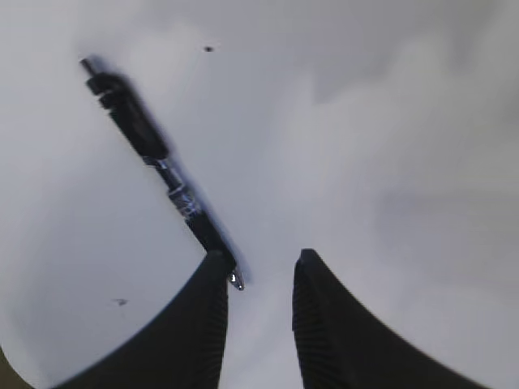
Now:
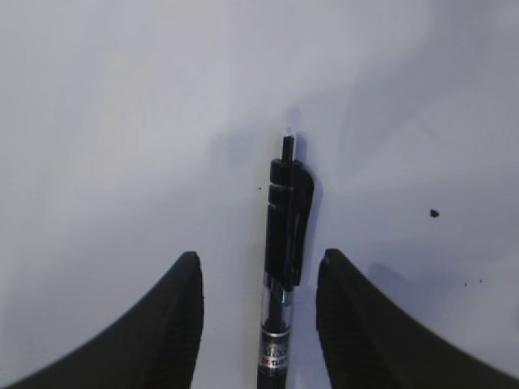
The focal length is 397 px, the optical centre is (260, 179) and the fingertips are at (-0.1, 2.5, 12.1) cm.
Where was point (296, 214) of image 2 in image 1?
[127, 104]
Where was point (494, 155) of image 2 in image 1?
out of view
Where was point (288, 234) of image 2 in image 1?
[132, 122]
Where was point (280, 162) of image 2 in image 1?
[91, 79]
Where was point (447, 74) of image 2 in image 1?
out of view
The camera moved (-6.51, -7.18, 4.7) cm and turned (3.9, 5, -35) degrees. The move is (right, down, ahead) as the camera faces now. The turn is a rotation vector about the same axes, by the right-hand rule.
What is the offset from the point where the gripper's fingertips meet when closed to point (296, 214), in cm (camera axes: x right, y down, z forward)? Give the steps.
Same point in image 1: (127, 104)
Lens distortion: small
Corrected for the turn = (127, 104) rotated by (-3.9, -5, 35) degrees = (153, 55)
Parallax in y = 55 - 214 = -159 px
Pixels from centre = 55 - 179 = -124 px
Depth = (focal length · move down - pixels from centre · move ahead) / parallax = (397 · (-7.18) - (-124) · 4.7) / (-159) = (-2850.46 - (-582.8)) / (-159) = -2267.66 / (-159) = 14.3 cm
Right of the camera = (x - centre x) · depth / focal length = (296 - 260) · 14.3 / 397 = 1.3 cm
Down from the camera = (y - centre y) · depth / focal length = (214 - 179) · 14.3 / 397 = 1.3 cm
Offset = (right, down, depth) - fingertips = (1.3, 1.3, 14.3) - (-0.1, 2.5, 12.1) = (1.4, -1.2, 2.2) cm
If I closed now, would that point be between the fingertips? no
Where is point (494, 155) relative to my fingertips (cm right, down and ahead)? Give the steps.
Same point in image 1: out of view, so can't triangulate
Depth ≈ 13.7 cm
Right of the camera = (x - centre x) · depth / focal length = (494 - 260) · 13.7 / 397 = 8.1 cm
Down from the camera = (y - centre y) · depth / focal length = (155 - 179) · 13.7 / 397 = -0.8 cm
Offset = (right, down, depth) - fingertips = (8.1, -0.8, 13.7) - (-0.1, 2.5, 12.1) = (8.2, -3.3, 1.6) cm
If I closed now, would that point be between the fingertips? no
